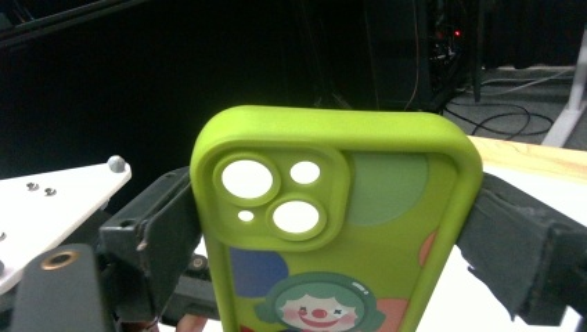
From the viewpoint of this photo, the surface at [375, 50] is 1456 mm away.
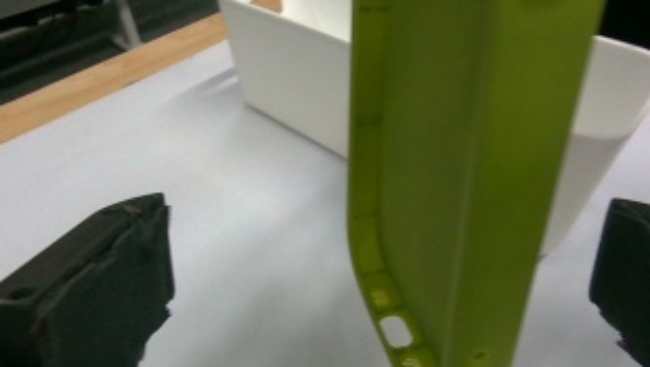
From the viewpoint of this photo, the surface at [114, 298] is 73 mm away.
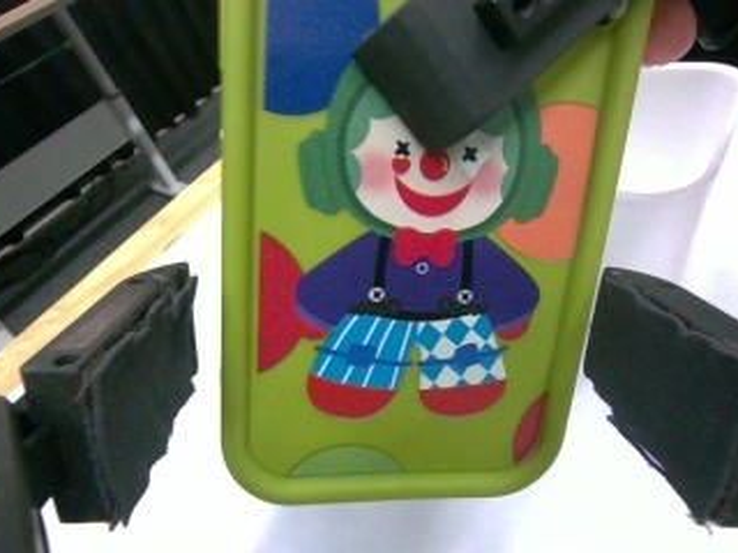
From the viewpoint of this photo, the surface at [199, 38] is 2217 mm away.
